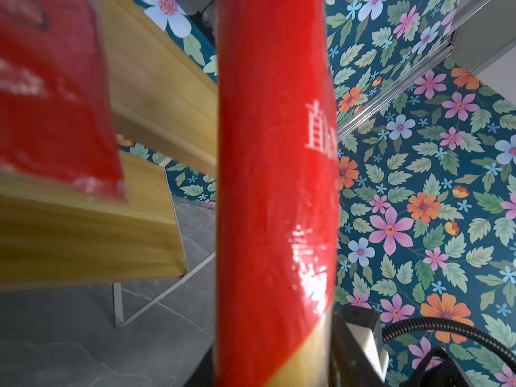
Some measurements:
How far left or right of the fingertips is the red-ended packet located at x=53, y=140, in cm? 6.1 to the left
